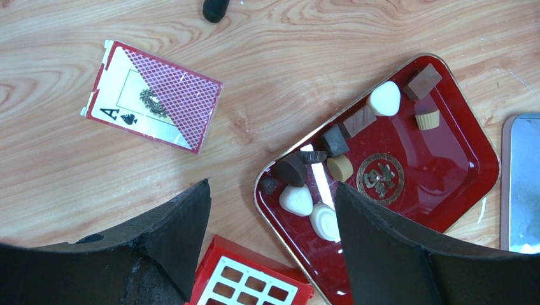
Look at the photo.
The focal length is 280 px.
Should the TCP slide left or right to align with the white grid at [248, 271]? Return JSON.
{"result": "left"}
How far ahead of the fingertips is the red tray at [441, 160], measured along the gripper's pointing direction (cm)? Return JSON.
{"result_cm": 10.4}
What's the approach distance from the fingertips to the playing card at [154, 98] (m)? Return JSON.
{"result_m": 0.092}
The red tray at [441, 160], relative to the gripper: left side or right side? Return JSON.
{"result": "right"}
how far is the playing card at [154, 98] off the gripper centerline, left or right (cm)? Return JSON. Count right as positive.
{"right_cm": -9.6}
